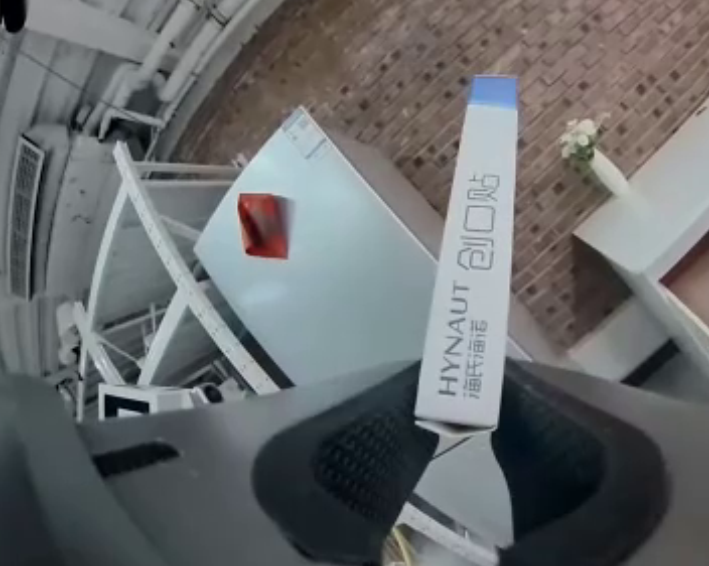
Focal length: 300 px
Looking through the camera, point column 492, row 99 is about 4.1 in away.
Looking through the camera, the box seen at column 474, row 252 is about 3.7 in away.
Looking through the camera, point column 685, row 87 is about 21.6 in away.
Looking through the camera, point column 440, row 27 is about 36.8 in away.
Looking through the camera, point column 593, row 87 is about 29.2 in away.
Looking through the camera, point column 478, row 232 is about 3.7 in away.
